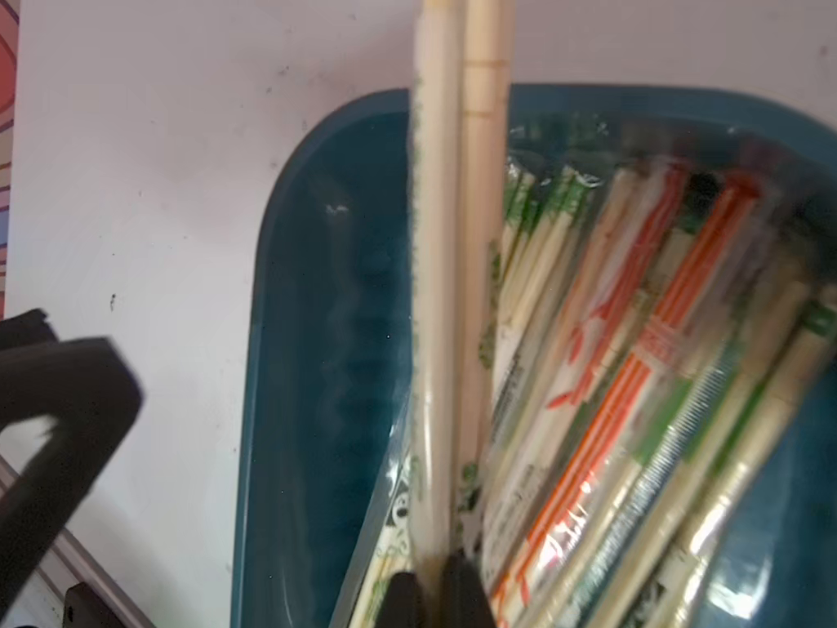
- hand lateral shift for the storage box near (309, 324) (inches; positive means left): +2.0
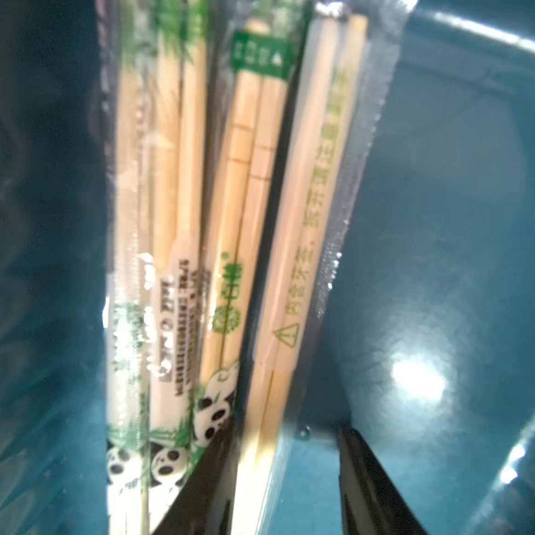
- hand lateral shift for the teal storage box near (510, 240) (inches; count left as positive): -2.2
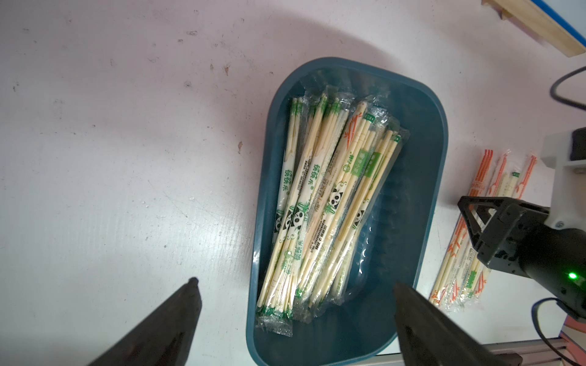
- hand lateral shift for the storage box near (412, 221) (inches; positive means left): -4.9
